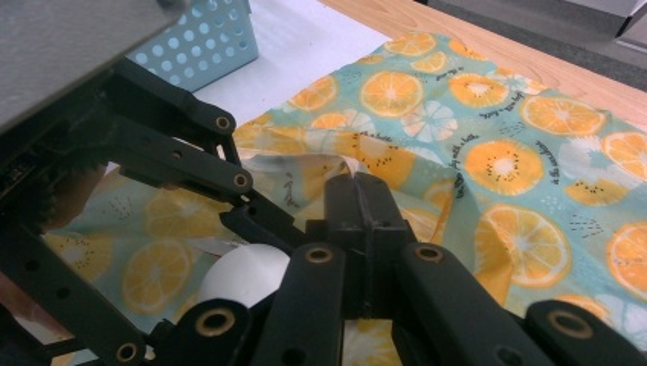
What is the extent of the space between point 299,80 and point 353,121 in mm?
83

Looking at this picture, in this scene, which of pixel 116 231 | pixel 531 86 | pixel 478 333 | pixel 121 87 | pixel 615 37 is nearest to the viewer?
pixel 478 333

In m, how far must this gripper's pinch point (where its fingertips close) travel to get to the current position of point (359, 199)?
0.01

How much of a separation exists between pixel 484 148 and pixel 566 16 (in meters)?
1.50

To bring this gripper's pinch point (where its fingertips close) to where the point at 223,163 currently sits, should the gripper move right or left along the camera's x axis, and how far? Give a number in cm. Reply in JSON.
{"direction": "left", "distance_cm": 3.8}

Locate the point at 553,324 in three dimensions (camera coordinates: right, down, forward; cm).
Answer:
(4.8, 2.9, 6.8)

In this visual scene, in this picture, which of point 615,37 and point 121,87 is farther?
point 615,37

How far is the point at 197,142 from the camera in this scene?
108 mm

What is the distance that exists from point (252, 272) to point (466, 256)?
0.425 feet

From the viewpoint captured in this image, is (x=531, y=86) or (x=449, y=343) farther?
(x=531, y=86)

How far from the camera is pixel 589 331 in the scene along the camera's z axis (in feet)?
0.22

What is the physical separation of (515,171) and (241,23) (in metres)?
0.26

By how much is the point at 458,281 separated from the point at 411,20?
0.37m

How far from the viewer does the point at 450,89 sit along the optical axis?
27.0 cm

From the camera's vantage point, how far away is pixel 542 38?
4.169ft

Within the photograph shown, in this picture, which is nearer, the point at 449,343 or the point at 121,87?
the point at 449,343

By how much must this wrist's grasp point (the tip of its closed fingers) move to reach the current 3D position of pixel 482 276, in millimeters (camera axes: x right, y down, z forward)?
(79, 46, 69)

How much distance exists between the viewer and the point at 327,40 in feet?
1.15

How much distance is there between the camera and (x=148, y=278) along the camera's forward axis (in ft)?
0.70

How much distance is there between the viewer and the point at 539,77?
0.30m

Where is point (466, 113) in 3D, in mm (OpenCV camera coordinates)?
(110, -53, 254)

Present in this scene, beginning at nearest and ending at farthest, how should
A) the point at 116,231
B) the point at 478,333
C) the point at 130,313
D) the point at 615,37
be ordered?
the point at 478,333, the point at 130,313, the point at 116,231, the point at 615,37

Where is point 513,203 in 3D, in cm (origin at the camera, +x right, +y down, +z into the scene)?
(11.8, 1.3, 20.5)

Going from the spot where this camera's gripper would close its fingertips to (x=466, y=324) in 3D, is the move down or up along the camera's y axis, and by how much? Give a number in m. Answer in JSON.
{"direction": "down", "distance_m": 0.021}

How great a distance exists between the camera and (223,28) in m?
0.30

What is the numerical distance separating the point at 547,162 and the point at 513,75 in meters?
0.10

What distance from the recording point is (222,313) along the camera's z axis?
0.07 m
